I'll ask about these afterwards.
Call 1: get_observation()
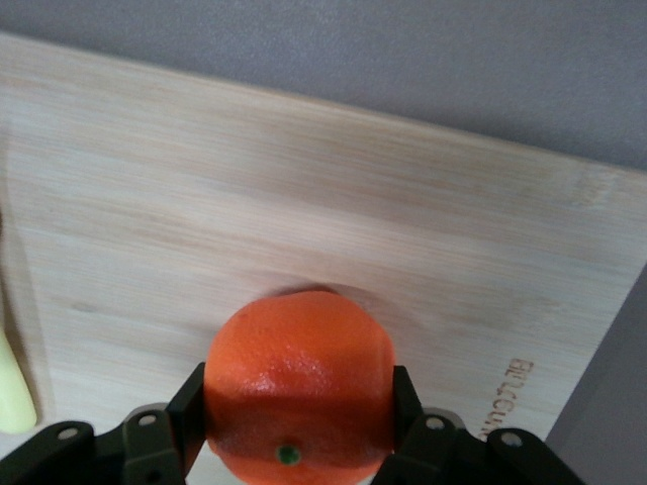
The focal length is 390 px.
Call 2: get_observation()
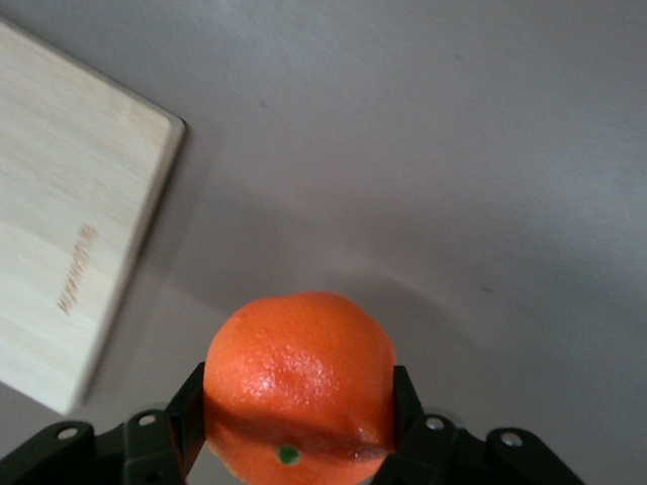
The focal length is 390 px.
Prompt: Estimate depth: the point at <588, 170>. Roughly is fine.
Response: It's 204 mm away.

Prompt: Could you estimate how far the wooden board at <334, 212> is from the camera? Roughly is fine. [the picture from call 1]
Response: Approximately 151 mm.

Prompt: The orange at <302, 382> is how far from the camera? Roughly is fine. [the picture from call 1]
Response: Around 121 mm.

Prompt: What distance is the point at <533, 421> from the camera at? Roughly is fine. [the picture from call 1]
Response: The depth is 181 mm.

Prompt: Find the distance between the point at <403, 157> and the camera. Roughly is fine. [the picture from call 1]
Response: About 142 mm from the camera.

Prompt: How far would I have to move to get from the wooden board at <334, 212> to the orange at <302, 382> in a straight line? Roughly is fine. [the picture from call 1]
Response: roughly 64 mm

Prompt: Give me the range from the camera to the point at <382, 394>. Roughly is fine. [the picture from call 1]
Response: Around 127 mm.

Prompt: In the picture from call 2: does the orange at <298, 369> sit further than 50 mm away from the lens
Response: Yes.

